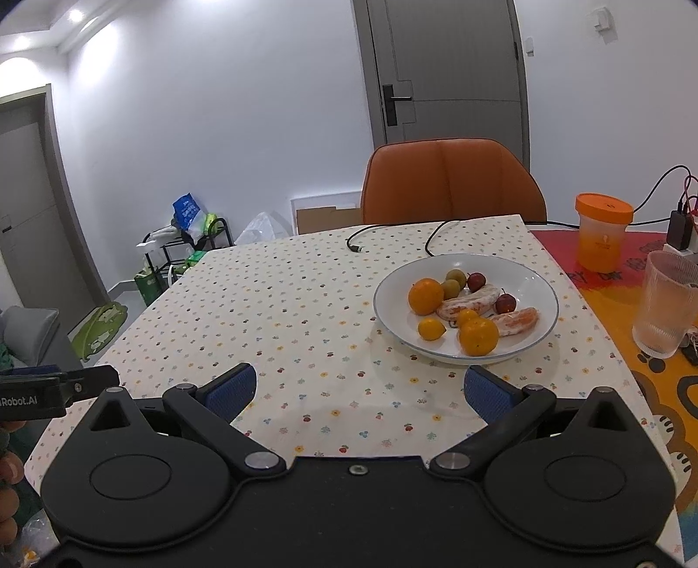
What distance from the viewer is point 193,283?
56.9 centimetres

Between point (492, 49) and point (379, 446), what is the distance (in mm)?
1893

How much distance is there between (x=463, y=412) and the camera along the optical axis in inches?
10.15

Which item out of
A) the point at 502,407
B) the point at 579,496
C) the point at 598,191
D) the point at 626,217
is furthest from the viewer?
the point at 598,191

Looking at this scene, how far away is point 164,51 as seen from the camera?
4.563ft

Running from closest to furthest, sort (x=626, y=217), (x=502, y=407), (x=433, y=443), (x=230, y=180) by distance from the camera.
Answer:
(x=502, y=407) → (x=433, y=443) → (x=626, y=217) → (x=230, y=180)

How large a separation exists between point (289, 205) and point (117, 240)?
5.255 feet

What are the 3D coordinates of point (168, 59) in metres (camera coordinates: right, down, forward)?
(-1.219, -1.458, 1.425)

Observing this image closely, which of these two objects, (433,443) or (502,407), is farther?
(433,443)

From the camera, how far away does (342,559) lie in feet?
0.111

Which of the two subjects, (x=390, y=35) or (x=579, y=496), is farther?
(x=390, y=35)

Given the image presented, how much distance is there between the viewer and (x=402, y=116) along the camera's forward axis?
1.564 m

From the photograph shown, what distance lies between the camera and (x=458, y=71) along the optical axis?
4.583 ft

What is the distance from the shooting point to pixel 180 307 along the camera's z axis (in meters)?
0.490

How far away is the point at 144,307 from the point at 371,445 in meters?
2.450

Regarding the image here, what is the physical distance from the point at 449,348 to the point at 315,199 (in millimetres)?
1653

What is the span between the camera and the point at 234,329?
0.418 meters

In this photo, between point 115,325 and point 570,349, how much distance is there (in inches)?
101.71

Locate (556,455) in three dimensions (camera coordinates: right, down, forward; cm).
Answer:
(4.0, 3.4, 5.1)

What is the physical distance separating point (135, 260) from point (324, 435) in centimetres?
268.2

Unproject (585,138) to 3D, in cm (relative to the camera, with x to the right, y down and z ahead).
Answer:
(89.3, -59.3, 96.0)

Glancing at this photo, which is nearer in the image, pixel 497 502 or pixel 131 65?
pixel 497 502

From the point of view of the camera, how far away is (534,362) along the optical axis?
0.290 metres
